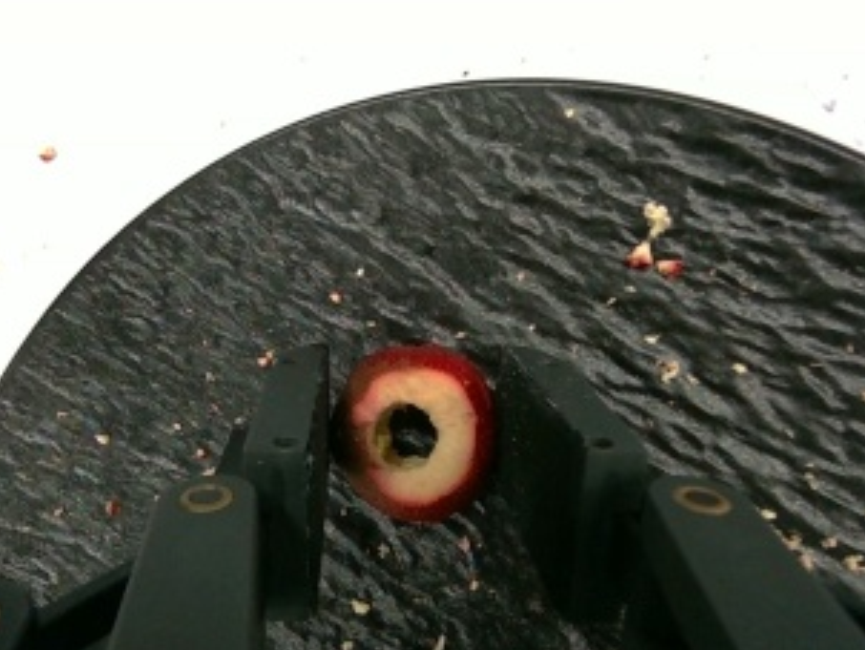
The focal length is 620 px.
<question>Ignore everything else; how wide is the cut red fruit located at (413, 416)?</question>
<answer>0.021 metres</answer>
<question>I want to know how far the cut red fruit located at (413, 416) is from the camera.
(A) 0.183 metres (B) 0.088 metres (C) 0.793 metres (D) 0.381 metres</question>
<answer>(B)</answer>
